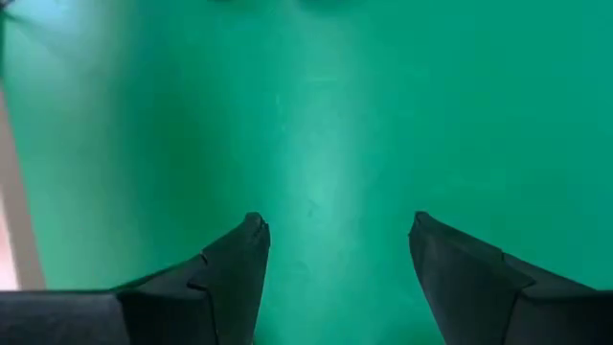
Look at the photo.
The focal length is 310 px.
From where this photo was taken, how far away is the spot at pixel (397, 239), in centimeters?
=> It's about 24.3 cm away.
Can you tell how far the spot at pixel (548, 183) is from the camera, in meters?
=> Roughly 0.214 m.
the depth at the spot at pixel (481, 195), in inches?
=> About 8.9 in from the camera.
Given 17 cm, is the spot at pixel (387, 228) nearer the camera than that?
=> no
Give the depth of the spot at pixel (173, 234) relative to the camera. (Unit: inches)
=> About 12.1 in.
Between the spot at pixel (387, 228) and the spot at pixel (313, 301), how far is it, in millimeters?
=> Somewhere around 88 mm.
